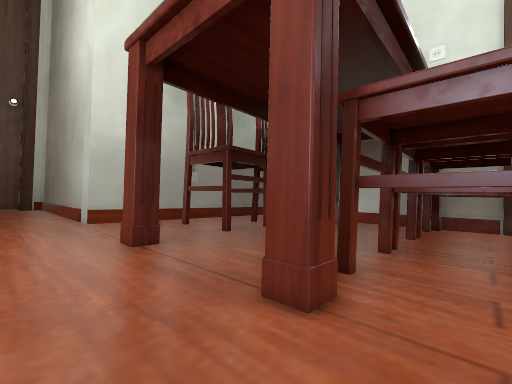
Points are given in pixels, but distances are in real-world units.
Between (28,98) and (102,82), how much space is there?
1.441 m

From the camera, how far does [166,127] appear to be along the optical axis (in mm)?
1741

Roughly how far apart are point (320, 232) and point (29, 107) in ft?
9.744

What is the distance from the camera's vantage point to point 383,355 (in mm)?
279

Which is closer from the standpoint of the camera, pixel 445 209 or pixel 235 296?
pixel 235 296

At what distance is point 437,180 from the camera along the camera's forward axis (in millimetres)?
478

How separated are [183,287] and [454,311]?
456mm

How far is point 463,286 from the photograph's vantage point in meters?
0.514

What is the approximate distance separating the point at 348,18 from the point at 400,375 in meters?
0.824

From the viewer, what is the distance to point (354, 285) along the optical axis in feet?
1.655

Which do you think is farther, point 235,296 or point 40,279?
point 40,279

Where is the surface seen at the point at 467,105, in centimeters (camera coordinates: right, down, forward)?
(50.7, -20.7, 60.0)

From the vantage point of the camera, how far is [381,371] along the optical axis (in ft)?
0.830

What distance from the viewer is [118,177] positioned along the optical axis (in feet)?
4.965

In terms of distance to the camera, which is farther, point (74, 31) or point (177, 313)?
point (74, 31)

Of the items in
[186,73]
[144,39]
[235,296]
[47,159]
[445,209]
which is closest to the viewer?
[235,296]

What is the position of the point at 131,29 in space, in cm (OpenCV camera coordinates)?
(-77.8, -101.6, 156.5)

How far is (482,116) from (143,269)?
954 mm

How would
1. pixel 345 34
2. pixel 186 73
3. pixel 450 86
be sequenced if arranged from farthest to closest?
pixel 186 73 → pixel 345 34 → pixel 450 86

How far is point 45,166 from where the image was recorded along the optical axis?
2357 mm

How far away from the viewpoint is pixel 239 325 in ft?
1.104

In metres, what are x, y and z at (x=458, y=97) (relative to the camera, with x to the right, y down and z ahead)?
(0.372, -0.173, 0.460)

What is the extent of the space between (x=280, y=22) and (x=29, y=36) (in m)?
3.001
